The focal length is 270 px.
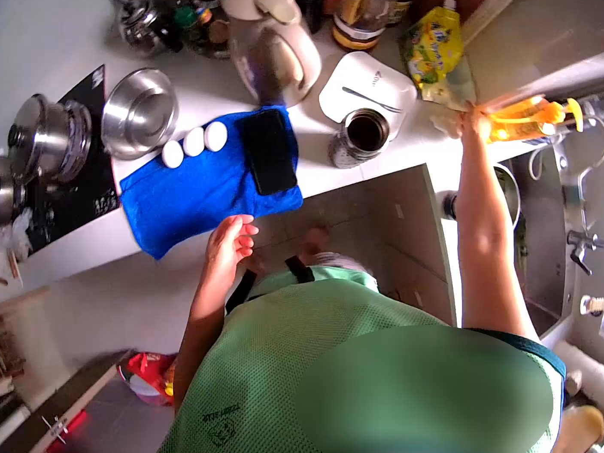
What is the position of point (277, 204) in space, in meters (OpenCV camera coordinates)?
(-0.045, -0.040, 0.489)

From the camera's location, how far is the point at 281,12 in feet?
0.648

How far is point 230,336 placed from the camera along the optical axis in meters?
0.283

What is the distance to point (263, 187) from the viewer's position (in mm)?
480

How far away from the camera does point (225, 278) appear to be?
38.3 cm

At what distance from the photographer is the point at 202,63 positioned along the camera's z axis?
0.466m

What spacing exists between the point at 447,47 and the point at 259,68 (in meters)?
0.312

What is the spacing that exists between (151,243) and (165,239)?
40 mm

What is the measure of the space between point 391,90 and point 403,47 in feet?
0.379

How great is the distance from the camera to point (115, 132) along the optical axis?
451mm

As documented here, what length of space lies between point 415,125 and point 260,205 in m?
0.348

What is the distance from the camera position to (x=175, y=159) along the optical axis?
466 mm

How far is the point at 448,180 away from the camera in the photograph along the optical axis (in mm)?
488

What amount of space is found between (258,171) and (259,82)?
0.162 m

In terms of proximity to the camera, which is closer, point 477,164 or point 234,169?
point 477,164

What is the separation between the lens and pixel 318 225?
1.312 m

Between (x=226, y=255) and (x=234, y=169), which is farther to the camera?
(x=234, y=169)

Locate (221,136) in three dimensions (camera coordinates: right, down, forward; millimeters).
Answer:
(-153, -168, 462)

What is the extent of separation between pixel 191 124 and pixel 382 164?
0.394 meters

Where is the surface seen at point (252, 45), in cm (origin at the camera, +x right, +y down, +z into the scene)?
(-6.4, -22.2, 26.8)
